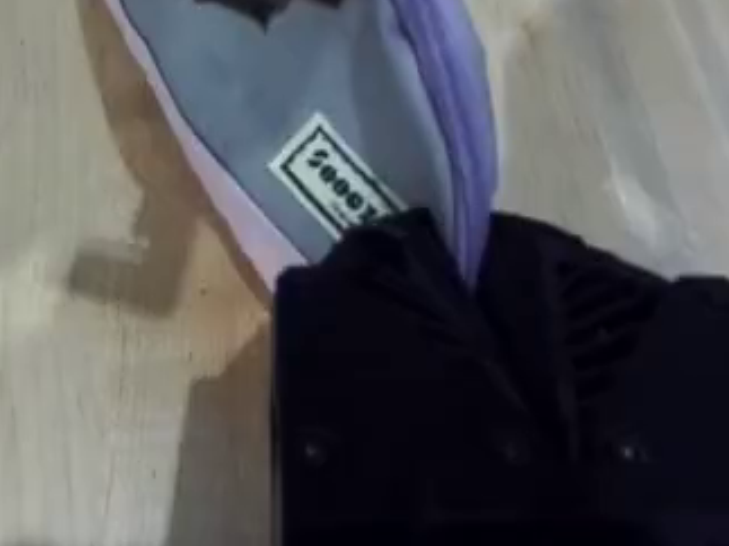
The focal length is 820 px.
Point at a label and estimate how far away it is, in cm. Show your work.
Pixel: (317, 165)
Endpoints: (308, 207), (360, 160)
Size in pixels = √((360 - 308)² + (207 - 160)²) = 70 px
True size ≈ 1.8 cm
Depth = focal length × true size / size in pixels = 820 × 1.8 / 70 = 21.1 cm
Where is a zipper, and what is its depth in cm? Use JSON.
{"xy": [432, 12], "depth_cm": 17.6}
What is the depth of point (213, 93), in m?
0.224
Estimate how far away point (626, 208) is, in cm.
29.5
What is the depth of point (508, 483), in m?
0.102
